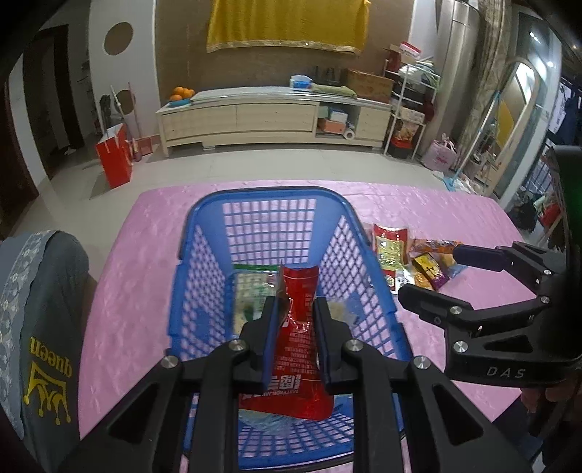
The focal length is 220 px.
I want to know how far point (446, 280) is from the camera. Answer in a sentence.
=> The depth is 32.4 cm.
Let me check the distance from point (364, 139) to point (419, 311). Tell me briefly.
=> Straight line: 173.5 cm.
For point (302, 151) and point (419, 311), whose distance to the camera is larger? Tell me briefly.
=> Point (302, 151).
Camera distance of point (405, 127)? Answer in a sentence.
=> Point (405, 127) sits about 141.1 cm away.
Straight-line distance, point (405, 127) to point (302, 151)? Answer in a sentence.
=> It comes to 85.6 cm.
Could you check if point (364, 139) is closer to the camera than 400 cm?
=> yes
Depth estimate for point (438, 278), please. Answer in a sentence.
=> Point (438, 278) sits about 32.2 cm away.
Work out how far point (240, 410) is from the camera's viewpoint. Tell me briefly.
=> About 15.4 cm.
